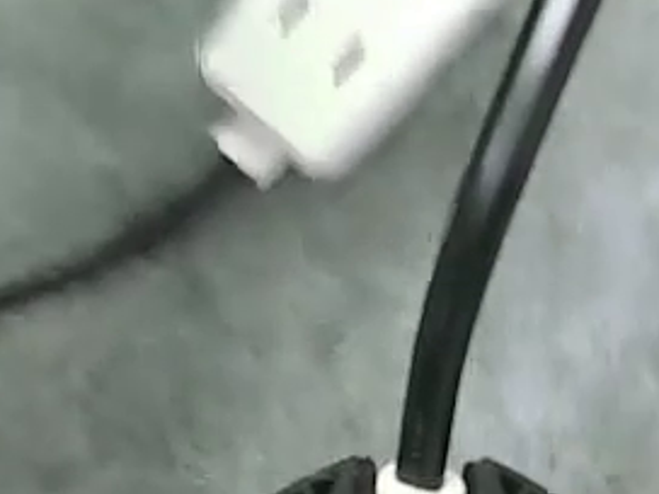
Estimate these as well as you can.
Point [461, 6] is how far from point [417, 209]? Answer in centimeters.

Straight line: 3.9 centimeters.

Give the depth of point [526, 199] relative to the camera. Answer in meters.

The depth is 0.199 meters.

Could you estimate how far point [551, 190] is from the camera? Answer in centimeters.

I'd say 19.8 centimeters.

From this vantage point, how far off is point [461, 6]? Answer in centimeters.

About 17.8 centimeters.

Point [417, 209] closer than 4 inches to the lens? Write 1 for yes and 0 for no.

0

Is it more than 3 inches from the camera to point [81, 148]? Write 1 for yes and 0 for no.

1

